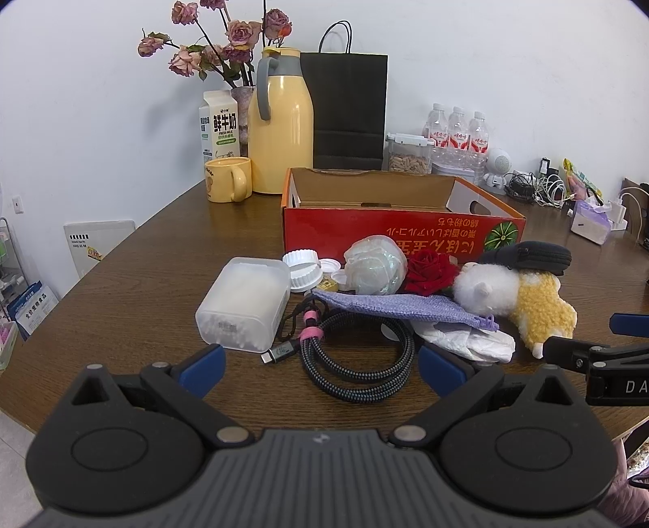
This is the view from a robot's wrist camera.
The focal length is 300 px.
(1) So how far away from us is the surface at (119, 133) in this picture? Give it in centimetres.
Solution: 76.3 cm
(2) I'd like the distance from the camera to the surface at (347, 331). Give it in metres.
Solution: 0.264 m
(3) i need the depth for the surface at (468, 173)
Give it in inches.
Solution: 27.1 in
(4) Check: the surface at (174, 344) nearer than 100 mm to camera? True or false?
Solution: false
